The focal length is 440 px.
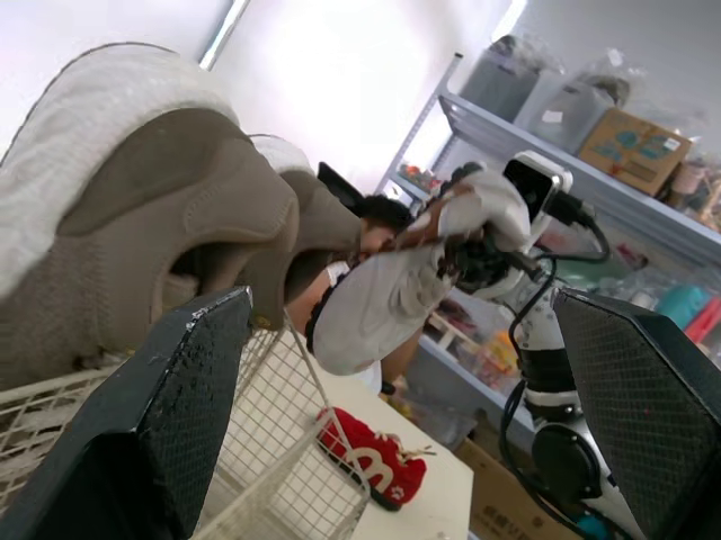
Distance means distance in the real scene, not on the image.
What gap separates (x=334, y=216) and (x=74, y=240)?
15.2 centimetres

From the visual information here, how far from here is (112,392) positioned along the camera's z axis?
6.1 centimetres

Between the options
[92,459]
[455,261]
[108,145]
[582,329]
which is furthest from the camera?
[455,261]

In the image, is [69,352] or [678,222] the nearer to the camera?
[69,352]

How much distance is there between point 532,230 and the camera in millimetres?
335

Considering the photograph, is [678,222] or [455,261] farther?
[678,222]

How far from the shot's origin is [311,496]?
18.75 inches

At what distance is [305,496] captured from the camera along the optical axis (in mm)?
472

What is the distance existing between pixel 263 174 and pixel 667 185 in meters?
1.651

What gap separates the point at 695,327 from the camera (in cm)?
134.3

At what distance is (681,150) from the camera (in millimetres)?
1364

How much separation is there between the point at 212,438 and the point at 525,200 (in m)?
0.307

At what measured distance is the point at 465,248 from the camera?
0.297 meters

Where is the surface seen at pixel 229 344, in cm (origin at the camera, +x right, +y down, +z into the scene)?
(-2.7, 1.5, 9.0)

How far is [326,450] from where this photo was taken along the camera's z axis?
0.564m

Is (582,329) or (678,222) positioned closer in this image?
(582,329)

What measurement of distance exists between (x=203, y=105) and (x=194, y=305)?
0.458ft

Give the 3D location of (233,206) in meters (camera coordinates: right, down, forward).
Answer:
(-0.051, -0.025, 0.176)

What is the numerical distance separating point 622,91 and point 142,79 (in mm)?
1710

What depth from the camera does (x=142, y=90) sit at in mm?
177

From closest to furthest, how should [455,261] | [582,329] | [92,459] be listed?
[92,459], [582,329], [455,261]

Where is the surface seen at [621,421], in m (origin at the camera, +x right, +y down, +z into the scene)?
(0.046, 0.027, 0.079)
